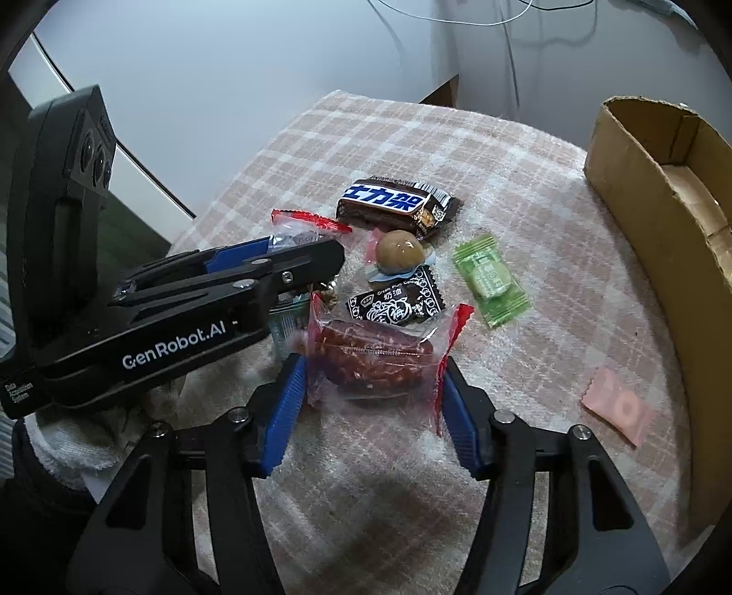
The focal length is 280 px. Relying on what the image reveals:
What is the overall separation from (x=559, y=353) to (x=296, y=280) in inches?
5.00

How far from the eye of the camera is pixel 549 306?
12.0cm

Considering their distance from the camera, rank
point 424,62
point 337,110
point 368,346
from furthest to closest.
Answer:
point 424,62 → point 337,110 → point 368,346

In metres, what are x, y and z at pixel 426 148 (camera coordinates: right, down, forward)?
(0.045, -0.109, 0.195)

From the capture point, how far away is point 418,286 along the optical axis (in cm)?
14.3

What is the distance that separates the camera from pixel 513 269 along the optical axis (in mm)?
135

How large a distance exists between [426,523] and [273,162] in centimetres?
30.9

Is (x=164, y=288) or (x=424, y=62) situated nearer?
(x=164, y=288)

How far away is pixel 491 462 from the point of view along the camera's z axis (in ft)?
0.197

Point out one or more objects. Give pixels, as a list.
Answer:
- clear red-edged pack (370, 352)

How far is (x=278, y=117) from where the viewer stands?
0.957ft

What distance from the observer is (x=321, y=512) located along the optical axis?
10.6 cm

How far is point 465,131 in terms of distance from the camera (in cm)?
19.2

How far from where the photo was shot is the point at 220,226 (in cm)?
23.4

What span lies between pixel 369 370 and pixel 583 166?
0.201 metres

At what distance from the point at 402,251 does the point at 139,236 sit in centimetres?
32.7

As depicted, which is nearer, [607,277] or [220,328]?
[220,328]

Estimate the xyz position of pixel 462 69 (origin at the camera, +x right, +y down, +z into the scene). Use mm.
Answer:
(219, -504, 476)
